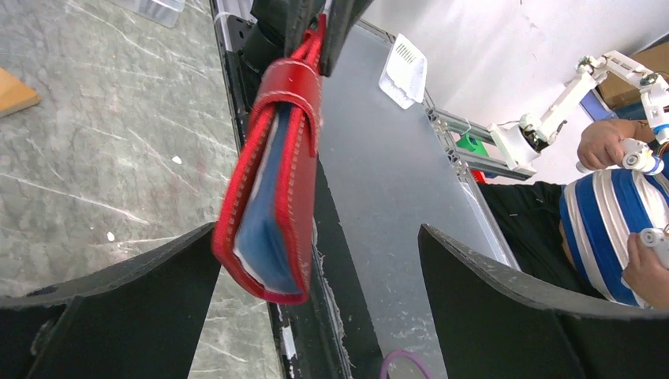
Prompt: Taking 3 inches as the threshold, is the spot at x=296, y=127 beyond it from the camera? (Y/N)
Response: Y

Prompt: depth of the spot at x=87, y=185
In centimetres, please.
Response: 29.9

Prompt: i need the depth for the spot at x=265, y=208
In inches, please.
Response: 3.8

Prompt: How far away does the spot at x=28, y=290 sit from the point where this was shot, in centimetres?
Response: 24.2

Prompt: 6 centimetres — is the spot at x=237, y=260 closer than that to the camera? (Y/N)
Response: N

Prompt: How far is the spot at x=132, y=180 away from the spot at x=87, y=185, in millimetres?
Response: 37

